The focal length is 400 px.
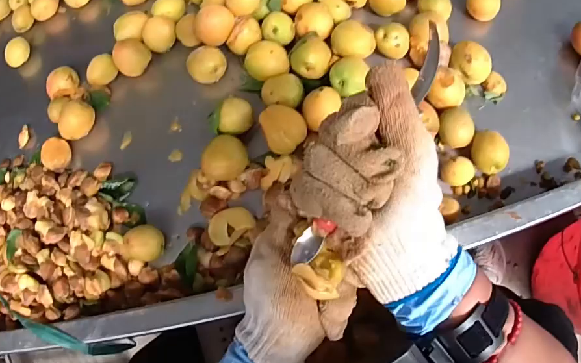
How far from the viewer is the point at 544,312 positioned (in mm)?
323

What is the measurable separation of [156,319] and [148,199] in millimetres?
154

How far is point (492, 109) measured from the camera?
0.451 metres

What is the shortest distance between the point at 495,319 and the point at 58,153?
1.691 ft

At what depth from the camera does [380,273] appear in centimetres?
24.9

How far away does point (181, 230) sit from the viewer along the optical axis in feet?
1.436

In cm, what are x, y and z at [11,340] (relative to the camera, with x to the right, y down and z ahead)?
(-32.4, 18.3, 35.4)

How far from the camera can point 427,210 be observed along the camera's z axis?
23.8cm

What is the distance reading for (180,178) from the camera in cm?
45.6

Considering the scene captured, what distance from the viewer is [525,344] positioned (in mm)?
229

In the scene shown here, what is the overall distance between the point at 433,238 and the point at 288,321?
4.45 inches

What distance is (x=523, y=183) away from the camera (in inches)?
16.28

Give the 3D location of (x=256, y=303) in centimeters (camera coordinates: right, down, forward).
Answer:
(-2.4, 8.6, 27.4)

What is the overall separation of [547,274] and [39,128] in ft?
3.195

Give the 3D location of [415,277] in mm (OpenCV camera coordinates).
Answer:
(79, 60, 240)

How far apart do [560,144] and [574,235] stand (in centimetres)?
32.1

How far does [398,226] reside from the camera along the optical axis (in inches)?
9.21
